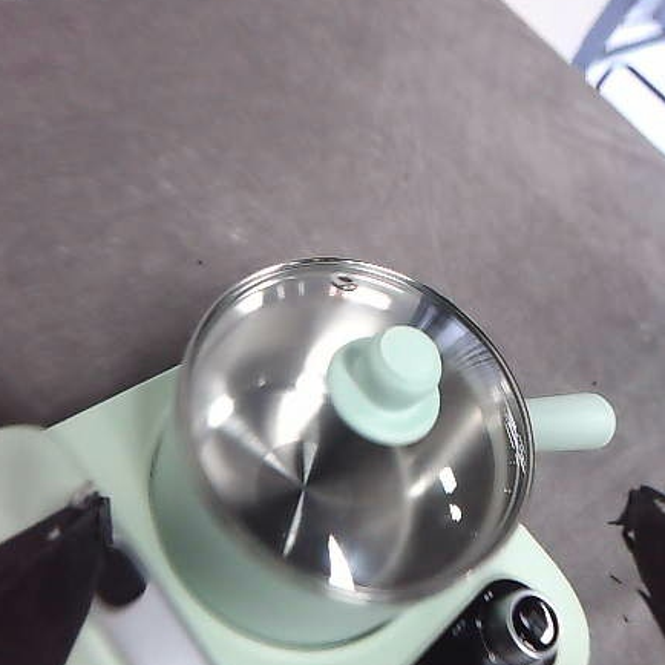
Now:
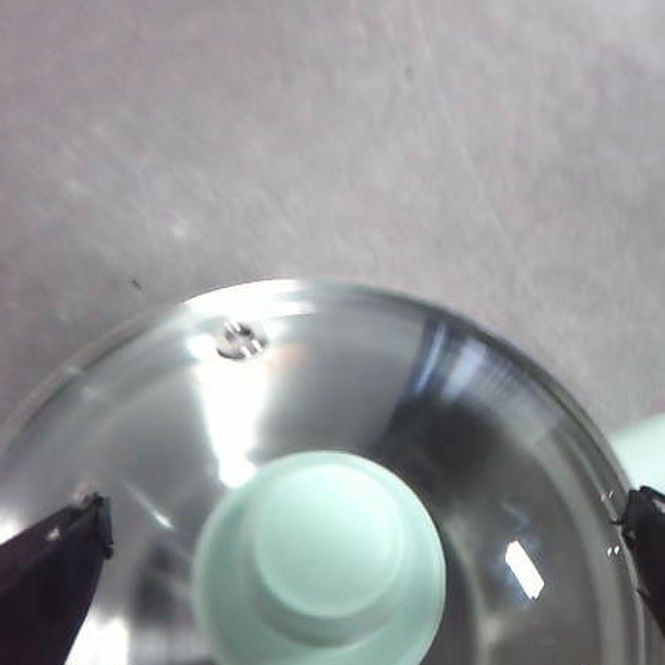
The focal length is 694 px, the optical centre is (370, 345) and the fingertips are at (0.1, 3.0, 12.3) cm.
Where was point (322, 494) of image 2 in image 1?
[408, 337]
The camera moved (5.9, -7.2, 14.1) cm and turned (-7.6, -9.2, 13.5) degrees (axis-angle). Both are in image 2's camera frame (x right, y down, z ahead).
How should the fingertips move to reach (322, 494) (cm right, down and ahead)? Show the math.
Same point in image 1: (408, 337)
Lens distortion: small
With the camera's turn undone = (408, 337) rotated by (7.6, 9.2, -13.5) degrees = (508, 221)
Disparity in y = 221 − 494 = -273 px
Pixels from centre = 221 − 345 = -124 px
Depth = (focal length × move down − pixels from centre × move ahead) / disparity = (694 × (-7.2) − (-124) × 14.1) / (-273) = (-4996.8 − (-1748.4)) / (-273) = -3248.4 / (-273) = 11.9 cm
Right of the camera = (x − centre x) × depth / focal length = (322 − 370) × 11.9 / 694 = -0.8 cm
Down from the camera = (y − centre y) × depth / focal length = (494 − 345) × 11.9 / 694 = 2.6 cm
From the fingertips = (right, down, depth) − fingertips = (-0.8, 2.6, 11.9) − (0.1, 3.0, 12.3) = (-0.9, -0.4, -0.4) cm
Would closing now pinch that exact spot? yes
